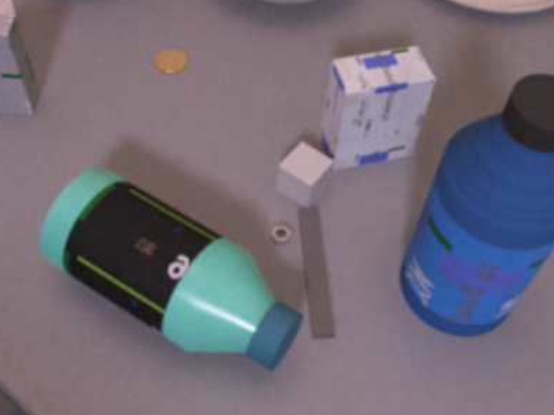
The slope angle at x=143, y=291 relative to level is 53°.
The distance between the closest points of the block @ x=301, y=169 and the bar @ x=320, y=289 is 0.3 cm.
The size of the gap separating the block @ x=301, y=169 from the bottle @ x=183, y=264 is 6.0 cm.
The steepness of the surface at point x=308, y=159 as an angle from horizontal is 0°.
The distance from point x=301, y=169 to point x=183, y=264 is 10.5 cm.
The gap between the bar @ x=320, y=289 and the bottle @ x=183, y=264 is 1.7 cm.
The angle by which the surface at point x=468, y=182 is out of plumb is 32°.
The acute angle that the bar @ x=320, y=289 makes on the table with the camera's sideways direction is 85°.
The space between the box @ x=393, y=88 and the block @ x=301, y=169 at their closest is 0.9 cm.
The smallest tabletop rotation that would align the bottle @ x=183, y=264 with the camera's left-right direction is 32°.
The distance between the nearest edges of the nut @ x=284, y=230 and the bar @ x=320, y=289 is 0.6 cm.
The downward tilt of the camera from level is 56°.
